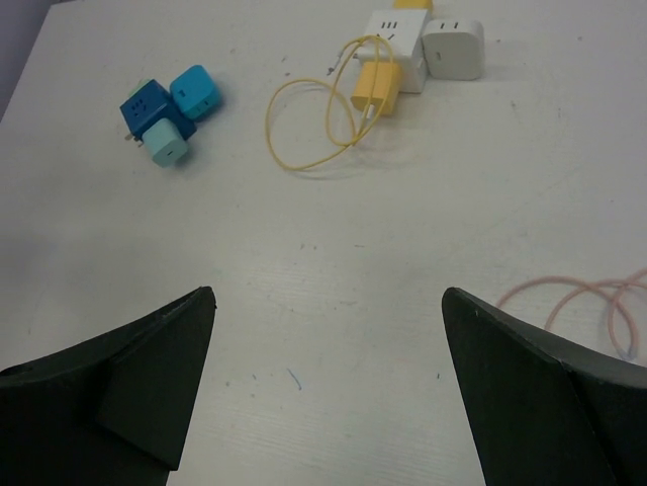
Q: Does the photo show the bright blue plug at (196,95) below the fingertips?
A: No.
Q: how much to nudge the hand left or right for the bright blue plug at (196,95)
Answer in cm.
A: Best guess: 16.8 centimeters left.
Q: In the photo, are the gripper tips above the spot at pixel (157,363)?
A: Yes.
